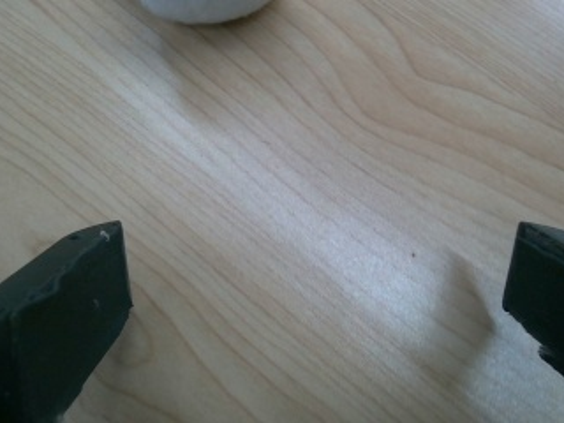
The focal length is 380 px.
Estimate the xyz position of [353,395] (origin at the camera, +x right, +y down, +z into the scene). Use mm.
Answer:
(18, 46, 96)

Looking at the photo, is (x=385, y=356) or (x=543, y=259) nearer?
(x=543, y=259)

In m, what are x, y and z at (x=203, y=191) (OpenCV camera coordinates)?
(-0.023, -0.006, 0.114)

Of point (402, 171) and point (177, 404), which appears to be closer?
point (177, 404)

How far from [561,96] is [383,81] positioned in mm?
60

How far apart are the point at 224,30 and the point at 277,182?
2.39 inches

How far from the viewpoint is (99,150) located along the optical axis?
0.386ft

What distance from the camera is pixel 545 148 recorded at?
0.394ft

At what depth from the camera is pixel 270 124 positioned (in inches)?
4.78

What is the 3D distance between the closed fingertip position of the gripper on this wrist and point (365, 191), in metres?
0.02

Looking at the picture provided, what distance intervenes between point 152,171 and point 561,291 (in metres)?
0.10

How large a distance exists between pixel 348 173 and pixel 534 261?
5.5cm

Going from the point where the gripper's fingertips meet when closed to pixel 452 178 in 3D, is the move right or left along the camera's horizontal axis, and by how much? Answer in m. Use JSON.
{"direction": "right", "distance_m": 0.043}

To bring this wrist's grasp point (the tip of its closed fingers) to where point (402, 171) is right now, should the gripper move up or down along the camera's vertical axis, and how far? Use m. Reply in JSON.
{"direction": "up", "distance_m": 0.019}

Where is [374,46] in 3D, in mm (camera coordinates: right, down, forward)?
(32, -57, 133)

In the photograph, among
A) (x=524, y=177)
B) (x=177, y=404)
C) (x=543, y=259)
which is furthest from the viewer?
(x=524, y=177)

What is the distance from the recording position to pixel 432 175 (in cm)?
11.6

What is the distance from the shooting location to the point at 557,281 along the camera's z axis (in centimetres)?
7.1

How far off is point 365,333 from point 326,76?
0.08 meters

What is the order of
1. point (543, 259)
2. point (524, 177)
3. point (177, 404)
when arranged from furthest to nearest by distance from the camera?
point (524, 177) → point (177, 404) → point (543, 259)

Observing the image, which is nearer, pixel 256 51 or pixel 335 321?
pixel 335 321

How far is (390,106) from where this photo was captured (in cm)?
12.4

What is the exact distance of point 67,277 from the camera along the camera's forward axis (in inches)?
2.52

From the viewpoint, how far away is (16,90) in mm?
125

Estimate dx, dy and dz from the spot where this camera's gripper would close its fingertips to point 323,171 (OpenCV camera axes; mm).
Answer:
(4, -18, 4)

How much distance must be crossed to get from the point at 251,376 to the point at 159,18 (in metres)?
0.12

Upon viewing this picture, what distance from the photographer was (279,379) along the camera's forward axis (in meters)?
0.10
